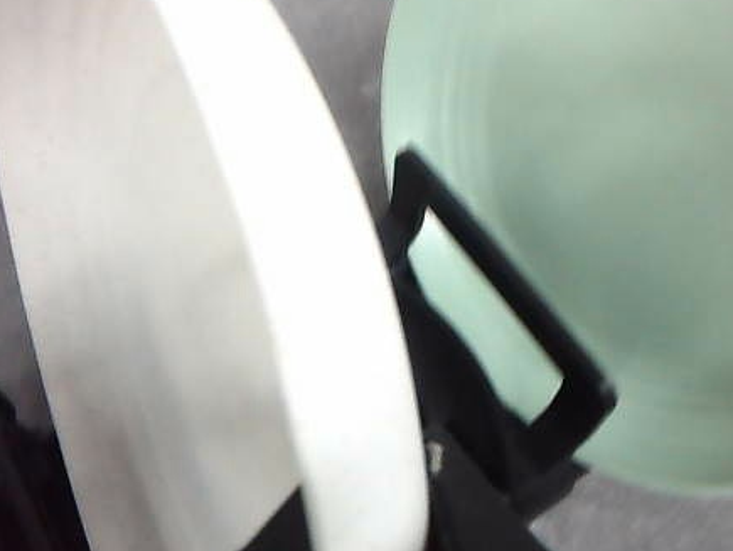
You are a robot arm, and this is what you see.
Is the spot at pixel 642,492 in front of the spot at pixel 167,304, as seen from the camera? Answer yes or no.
No.
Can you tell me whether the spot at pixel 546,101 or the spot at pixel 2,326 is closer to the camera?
spot at pixel 546,101
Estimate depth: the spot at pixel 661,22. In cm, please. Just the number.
22.4
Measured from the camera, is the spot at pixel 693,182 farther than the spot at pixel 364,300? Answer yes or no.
Yes.
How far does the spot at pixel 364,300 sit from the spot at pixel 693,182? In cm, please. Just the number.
18.2
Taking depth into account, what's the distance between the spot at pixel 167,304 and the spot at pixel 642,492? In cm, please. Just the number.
18.8
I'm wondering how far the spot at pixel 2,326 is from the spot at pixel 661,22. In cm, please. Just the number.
26.7
